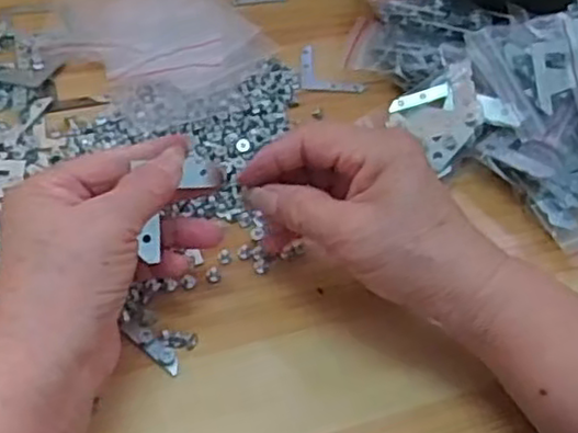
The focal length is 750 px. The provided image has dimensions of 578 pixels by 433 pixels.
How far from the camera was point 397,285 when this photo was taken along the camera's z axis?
31.3cm

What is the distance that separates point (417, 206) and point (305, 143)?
0.185 feet

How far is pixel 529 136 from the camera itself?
0.423m

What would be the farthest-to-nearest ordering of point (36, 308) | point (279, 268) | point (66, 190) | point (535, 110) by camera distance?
point (535, 110)
point (279, 268)
point (66, 190)
point (36, 308)

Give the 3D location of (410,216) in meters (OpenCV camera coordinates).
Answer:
(0.051, 0.000, 0.311)

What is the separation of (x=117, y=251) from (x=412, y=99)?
0.228 meters

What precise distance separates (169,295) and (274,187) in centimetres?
8.0

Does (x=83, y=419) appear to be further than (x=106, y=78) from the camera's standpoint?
No

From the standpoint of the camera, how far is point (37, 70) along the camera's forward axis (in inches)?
18.13

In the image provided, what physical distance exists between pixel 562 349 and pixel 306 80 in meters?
0.246

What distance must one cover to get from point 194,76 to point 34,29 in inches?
4.50

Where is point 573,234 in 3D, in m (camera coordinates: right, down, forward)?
(0.153, 0.009, 0.400)

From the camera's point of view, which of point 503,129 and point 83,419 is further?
point 503,129

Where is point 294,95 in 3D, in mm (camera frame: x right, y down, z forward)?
(4, -76, 464)

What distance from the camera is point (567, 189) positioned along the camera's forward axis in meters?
0.411

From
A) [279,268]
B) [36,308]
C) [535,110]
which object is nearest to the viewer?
[36,308]

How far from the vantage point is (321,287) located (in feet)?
1.254

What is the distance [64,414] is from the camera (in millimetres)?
273

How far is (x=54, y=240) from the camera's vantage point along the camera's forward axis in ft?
0.922

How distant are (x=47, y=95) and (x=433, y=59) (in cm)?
23.7

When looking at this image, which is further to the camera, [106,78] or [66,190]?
[106,78]

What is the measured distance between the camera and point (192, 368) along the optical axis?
34.8cm

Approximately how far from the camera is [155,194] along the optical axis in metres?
0.315
